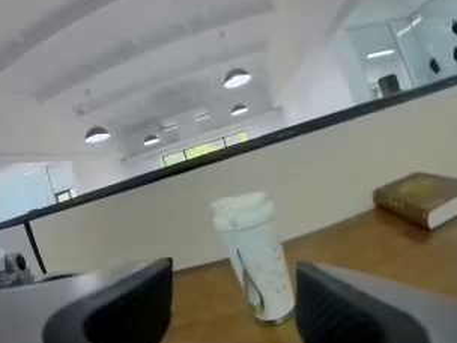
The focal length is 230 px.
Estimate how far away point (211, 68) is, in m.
5.28
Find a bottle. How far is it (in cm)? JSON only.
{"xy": [259, 259], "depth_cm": 27.1}
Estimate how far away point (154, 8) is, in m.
3.19
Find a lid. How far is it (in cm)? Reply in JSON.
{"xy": [241, 208], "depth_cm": 27.9}
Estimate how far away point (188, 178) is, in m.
0.58
